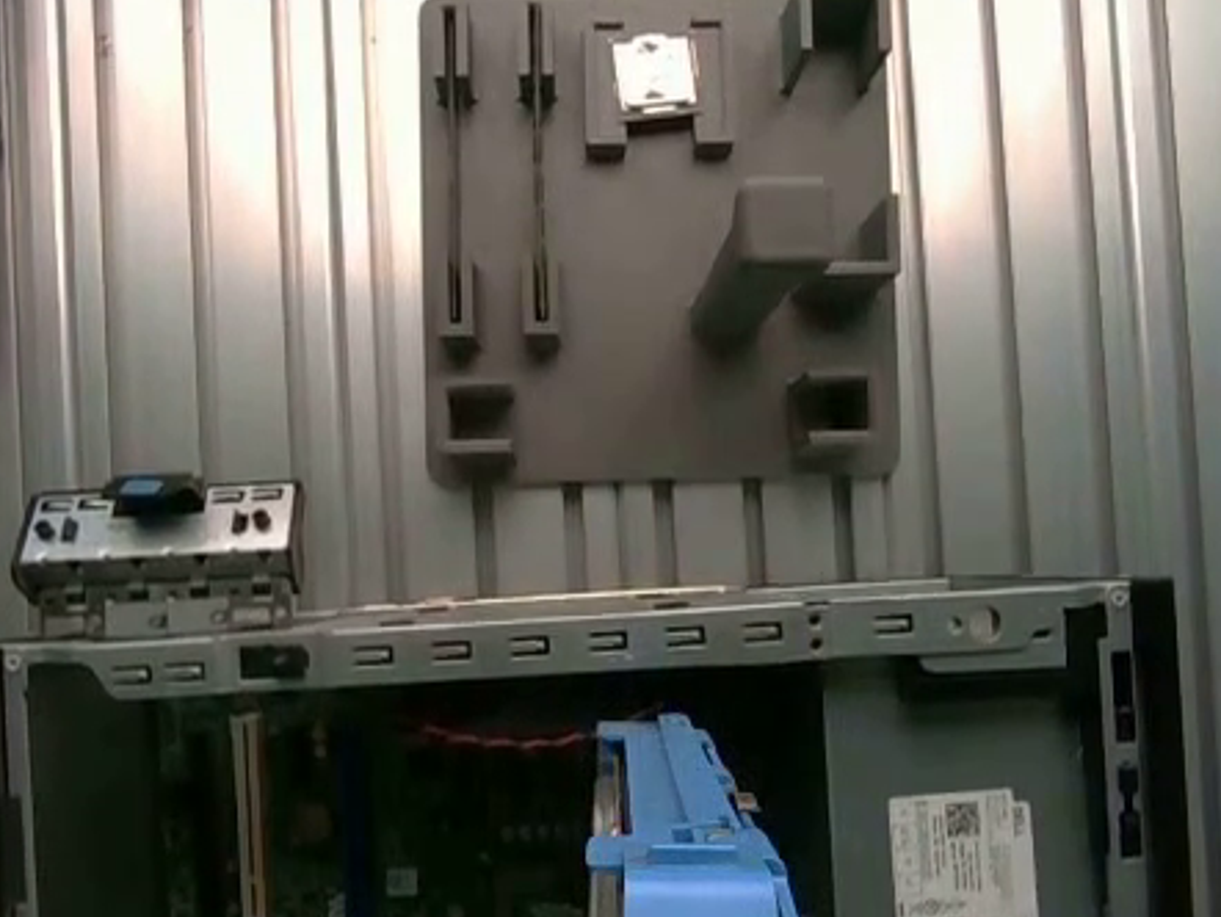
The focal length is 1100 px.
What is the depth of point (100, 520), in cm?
35.1
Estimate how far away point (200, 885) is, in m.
0.457
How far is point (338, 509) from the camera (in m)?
0.482
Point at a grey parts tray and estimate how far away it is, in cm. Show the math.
Location: (661, 208)
Opposite edges: (423, 235), (896, 224)
Size in pixels = sqrt((896 - 423)^2 + (235 - 224)^2) = 473 px
Real size: about 20.1 cm
Depth = focal length * real size / size in pixels = 1100 * 20.1 / 473 = 46.7 cm
